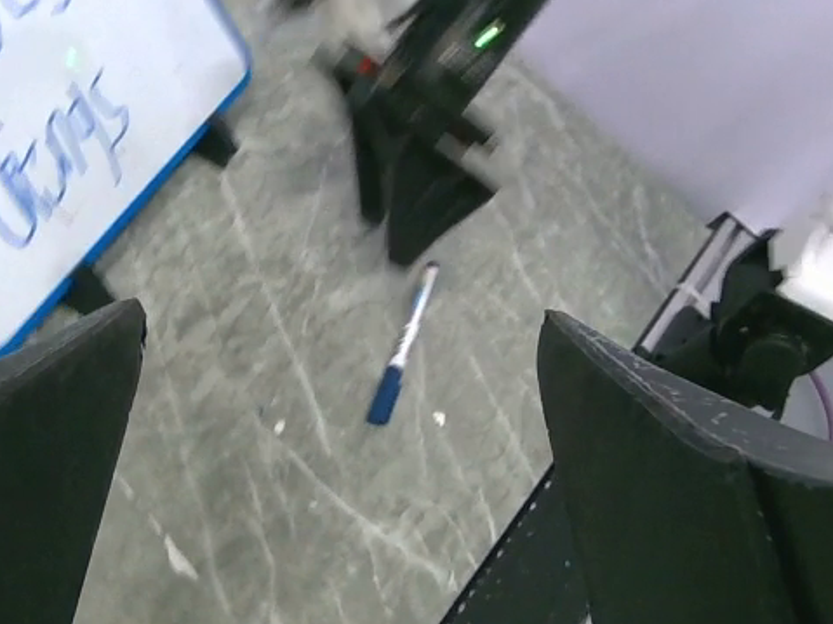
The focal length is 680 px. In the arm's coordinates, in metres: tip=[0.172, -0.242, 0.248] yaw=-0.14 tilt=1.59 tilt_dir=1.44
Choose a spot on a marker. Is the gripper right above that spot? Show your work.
Marker: pixel (388, 393)
Where the gripper would land: (146, 582)
Error right in the picture ≈ 0.121 m
Error up in the picture ≈ 0.121 m
Picture right, in the arm's axes = (cos(yaw), sin(yaw)) = (cos(-0.14), sin(-0.14)) = (0.990, -0.140)
Picture up, in the arm's axes = (-sin(yaw), cos(yaw)) = (0.140, 0.990)
Move = error right * picture right + error up * picture up = 0.121 * (0.990, -0.140) + 0.121 * (0.140, 0.990) = (0.137, 0.103) m
New position = tip + move = (0.172, -0.242) + (0.137, 0.103) = (0.309, -0.139) m
Length of the move = sqrt(0.137^2 + 0.103^2) = 0.171 m
Lined up (within 0.02 m)? 0.171 >= 0.02, so no
